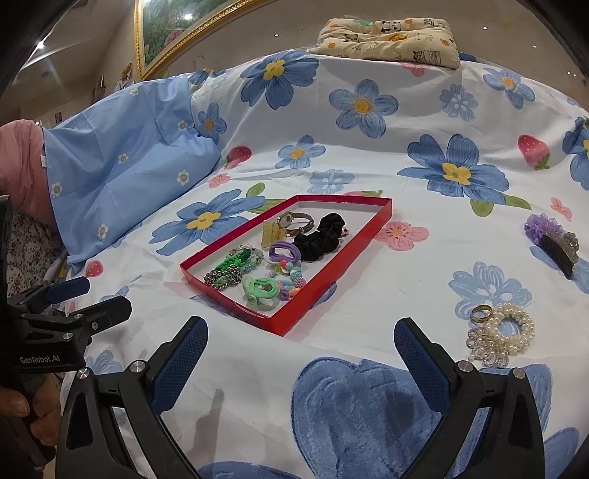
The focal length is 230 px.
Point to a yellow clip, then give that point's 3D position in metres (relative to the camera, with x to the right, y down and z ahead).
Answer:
[271,231], at (-0.041, -0.032, 0.338)

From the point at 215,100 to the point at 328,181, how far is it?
556 millimetres

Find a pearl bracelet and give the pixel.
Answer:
(509, 325)

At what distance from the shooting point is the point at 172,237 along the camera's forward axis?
0.447 m

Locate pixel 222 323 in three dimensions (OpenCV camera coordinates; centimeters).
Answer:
(-6.4, 5.9, 17.7)

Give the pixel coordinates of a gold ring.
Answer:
[480,313]

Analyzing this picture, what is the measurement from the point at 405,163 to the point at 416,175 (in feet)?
0.217

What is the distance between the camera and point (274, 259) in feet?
0.967

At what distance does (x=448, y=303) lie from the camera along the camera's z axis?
0.184 m

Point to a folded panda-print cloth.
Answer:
(390, 37)

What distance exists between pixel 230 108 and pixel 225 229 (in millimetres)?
512

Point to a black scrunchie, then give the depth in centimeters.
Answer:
(320, 237), 30.7 centimeters

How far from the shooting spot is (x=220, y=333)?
168 mm

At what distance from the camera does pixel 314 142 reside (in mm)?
592

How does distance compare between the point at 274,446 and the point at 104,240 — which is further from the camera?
the point at 104,240

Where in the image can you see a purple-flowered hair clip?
(552, 243)

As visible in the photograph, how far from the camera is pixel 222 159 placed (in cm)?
74.7

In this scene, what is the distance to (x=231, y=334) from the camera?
166mm

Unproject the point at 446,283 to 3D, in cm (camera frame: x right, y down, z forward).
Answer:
(15.8, 3.3, 20.5)

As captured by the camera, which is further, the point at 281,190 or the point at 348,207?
the point at 281,190

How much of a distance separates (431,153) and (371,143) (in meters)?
0.163

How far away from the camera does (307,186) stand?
1.737 feet

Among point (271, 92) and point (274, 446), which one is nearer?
point (274, 446)
